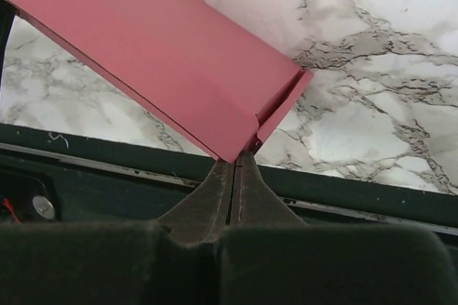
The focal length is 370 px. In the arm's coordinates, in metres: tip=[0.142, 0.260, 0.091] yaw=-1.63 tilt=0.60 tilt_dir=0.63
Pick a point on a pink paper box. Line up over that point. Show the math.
Pink paper box: at (191, 65)
Where the gripper would land: (297, 93)
Error right in the image ≈ -0.025 m
Error up in the image ≈ 0.035 m
Image right, in the arm's axes = (cos(yaw), sin(yaw)) = (cos(-1.63), sin(-1.63)) = (-0.059, -0.998)
Image up, in the arm's axes = (-sin(yaw), cos(yaw)) = (0.998, -0.059)
Move = error right · image right + error up · image up = -0.025 · (-0.059, -0.998) + 0.035 · (0.998, -0.059) = (0.036, 0.023) m
Goal = tip + move = (0.142, 0.260) + (0.036, 0.023) = (0.178, 0.283) m
Distance to move = √(0.036² + 0.023²) = 0.043 m
Lined up to begin with (within 0.02 m)? 0.043 ≥ 0.02, so no
